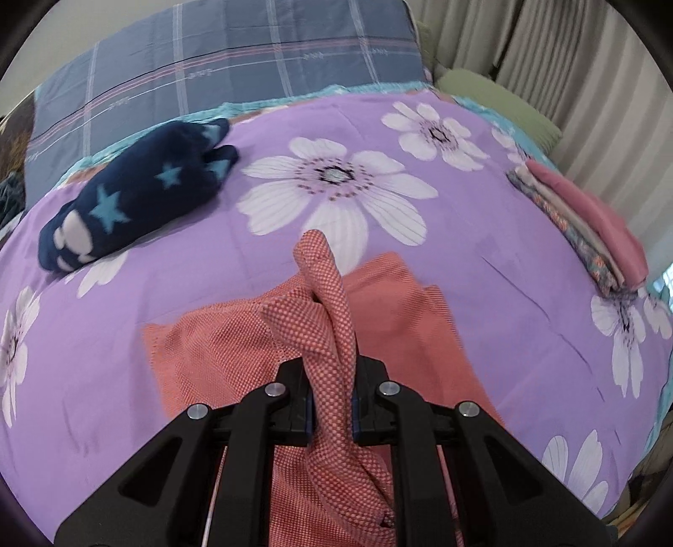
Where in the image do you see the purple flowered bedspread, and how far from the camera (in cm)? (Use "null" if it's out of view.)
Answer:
(x=126, y=295), 19cm
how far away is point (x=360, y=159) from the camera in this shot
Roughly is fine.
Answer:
35cm
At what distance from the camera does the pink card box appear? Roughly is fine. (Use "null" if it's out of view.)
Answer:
null
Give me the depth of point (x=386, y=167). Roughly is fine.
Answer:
33cm
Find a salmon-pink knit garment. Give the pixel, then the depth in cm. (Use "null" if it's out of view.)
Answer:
(x=236, y=358), 13cm
